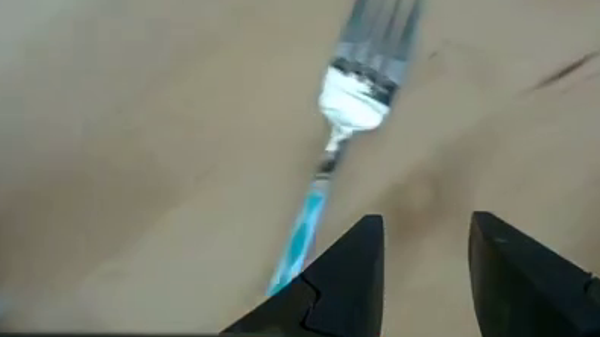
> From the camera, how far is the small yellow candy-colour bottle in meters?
I'd need a view that shows the small yellow candy-colour bottle, and this one doesn't.
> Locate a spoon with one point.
I can't spot any spoon.
> What's the spatial distance between the silver fork located at <353, 84> and the surface at <526, 88> in meters?
Around 0.070 m
